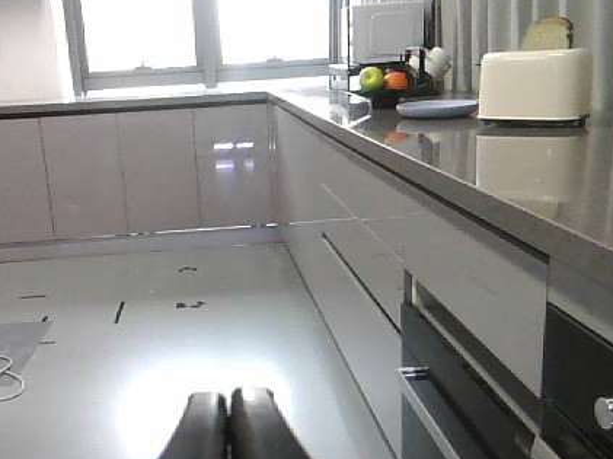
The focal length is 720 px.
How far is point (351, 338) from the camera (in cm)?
214.0
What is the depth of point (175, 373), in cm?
238.5
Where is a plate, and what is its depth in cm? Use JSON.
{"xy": [436, 108], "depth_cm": 183.4}
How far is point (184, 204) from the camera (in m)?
3.887
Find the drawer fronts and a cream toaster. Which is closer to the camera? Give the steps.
Drawer fronts: pixel (447, 420), depth ≈ 123.7 cm
Cream toaster: pixel (535, 83), depth ≈ 148.6 cm
Comparison: 123.7 < 148.6
Closer: drawer fronts
